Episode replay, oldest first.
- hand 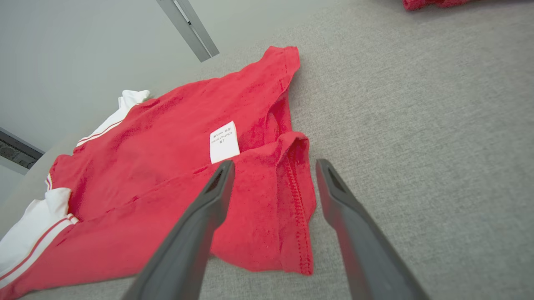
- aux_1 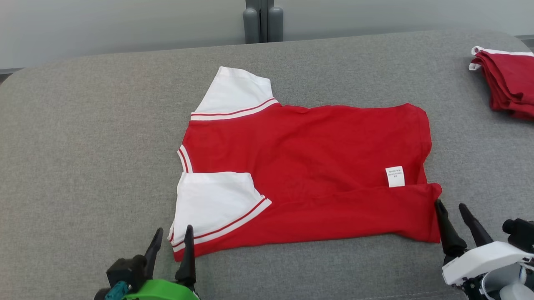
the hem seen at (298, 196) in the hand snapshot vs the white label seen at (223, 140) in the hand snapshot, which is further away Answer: the white label
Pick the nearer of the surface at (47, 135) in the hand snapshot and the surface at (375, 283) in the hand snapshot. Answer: the surface at (375, 283) in the hand snapshot
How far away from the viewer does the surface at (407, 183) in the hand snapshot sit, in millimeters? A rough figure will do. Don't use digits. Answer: one hundred twenty-seven millimetres
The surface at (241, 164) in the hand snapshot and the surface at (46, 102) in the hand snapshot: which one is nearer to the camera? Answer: the surface at (241, 164) in the hand snapshot
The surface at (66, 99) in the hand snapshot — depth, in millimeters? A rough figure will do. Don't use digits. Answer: seven hundred eighty millimetres
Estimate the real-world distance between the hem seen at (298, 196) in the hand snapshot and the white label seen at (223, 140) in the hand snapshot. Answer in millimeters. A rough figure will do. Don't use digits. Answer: eighty-one millimetres
